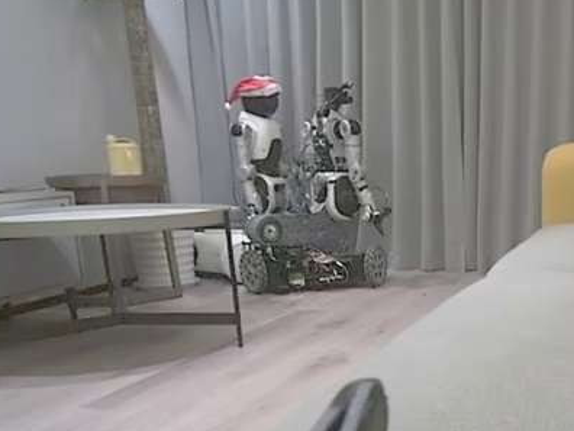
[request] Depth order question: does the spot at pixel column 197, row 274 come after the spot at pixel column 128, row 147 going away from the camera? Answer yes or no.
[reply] yes
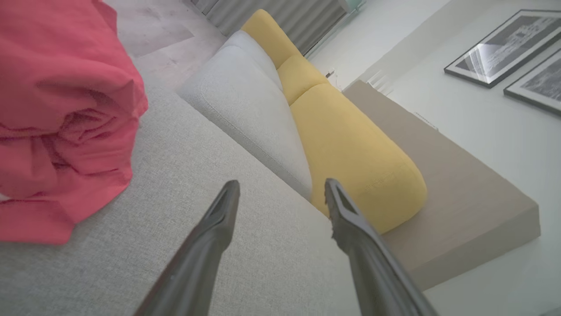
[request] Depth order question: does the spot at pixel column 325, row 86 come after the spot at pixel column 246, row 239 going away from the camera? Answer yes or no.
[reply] yes
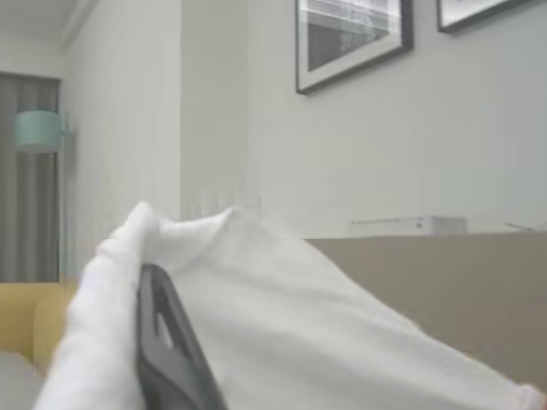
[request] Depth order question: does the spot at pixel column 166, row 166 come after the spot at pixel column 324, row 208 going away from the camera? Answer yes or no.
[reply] yes
